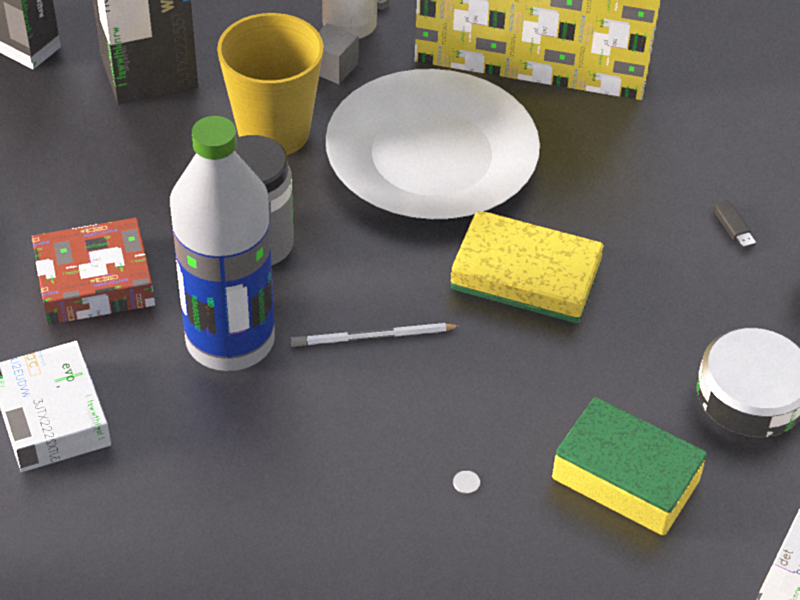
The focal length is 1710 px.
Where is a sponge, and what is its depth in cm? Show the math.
Position in the image: (629, 465)
Endpoints: (567, 435), (689, 496)
Span in pixels = √((689 − 567)² + (496 − 435)²) = 136 px
Physical span ≈ 9.7 cm
Depth = focal length × physical span ÷ span in pixels = 1710 × 9.7 ÷ 136 = 122.0 cm
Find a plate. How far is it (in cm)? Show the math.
Position in the image: (432, 143)
Endpoints: (326, 144), (539, 144)
Span in pixels = 539 − 326 = 213 px
Physical span ≈ 18.3 cm
Depth = focal length × physical span ÷ span in pixels = 1710 × 18.3 ÷ 213 = 146.9 cm
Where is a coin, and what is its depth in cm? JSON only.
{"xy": [466, 482], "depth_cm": 125.6}
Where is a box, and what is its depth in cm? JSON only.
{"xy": [51, 406], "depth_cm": 125.9}
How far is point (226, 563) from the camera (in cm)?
120.8
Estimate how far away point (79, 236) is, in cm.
137.0
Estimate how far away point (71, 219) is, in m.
1.420
